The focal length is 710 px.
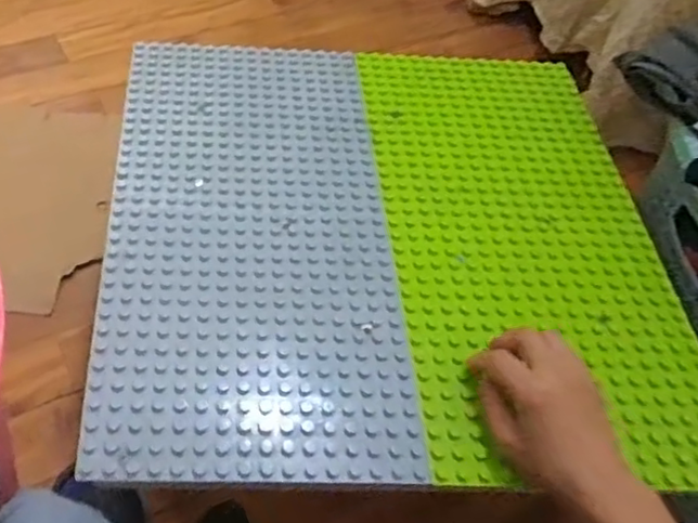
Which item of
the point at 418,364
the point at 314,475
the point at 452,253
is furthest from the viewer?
the point at 452,253

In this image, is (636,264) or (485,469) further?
(636,264)

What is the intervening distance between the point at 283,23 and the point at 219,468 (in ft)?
3.63

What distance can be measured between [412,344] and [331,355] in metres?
0.07

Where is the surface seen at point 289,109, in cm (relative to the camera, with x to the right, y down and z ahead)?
(-6.4, -16.2, 75.1)

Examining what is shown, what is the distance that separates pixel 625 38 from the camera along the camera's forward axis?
1.18m

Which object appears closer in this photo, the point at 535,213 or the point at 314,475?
the point at 314,475

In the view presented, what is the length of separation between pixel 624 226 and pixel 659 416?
0.655 feet

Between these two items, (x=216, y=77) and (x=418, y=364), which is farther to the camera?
(x=216, y=77)

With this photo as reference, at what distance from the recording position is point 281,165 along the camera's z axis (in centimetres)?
69.6

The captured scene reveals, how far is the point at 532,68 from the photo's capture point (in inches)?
34.04

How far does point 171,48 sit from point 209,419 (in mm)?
450

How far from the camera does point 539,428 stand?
1.700 ft

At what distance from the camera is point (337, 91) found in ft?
2.59

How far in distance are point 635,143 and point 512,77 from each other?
19.64 inches

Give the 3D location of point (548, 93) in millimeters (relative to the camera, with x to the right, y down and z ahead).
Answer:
(223, -191, 844)

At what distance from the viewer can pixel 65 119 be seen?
110.6 centimetres

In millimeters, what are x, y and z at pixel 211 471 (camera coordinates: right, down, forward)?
(-99, 150, 502)

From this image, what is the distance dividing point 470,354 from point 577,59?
3.124 feet

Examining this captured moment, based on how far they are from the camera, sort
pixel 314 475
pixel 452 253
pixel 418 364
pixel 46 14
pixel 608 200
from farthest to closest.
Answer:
pixel 46 14 > pixel 608 200 > pixel 452 253 > pixel 418 364 > pixel 314 475

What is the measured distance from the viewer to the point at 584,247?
70.3 centimetres

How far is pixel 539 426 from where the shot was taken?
51.8cm

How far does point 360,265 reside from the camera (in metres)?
0.64
